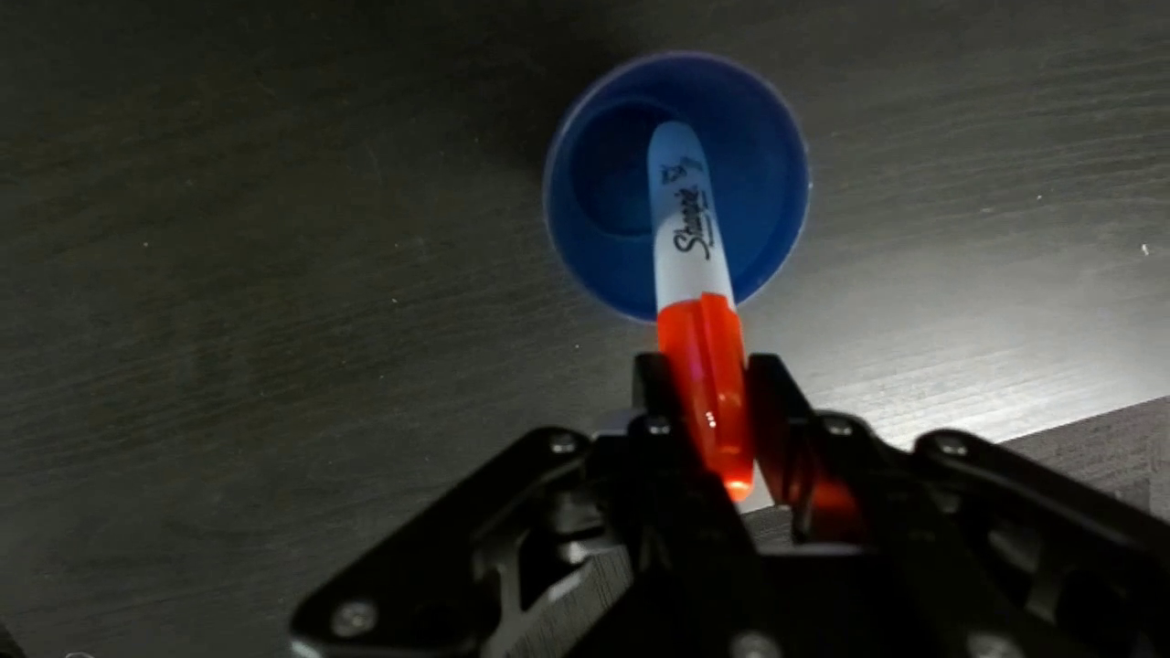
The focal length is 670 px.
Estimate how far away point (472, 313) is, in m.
0.275
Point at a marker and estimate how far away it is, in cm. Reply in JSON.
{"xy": [700, 336], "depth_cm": 16.5}
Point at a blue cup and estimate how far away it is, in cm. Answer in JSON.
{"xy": [692, 88], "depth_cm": 20.4}
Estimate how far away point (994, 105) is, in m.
0.269
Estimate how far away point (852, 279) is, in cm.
28.7
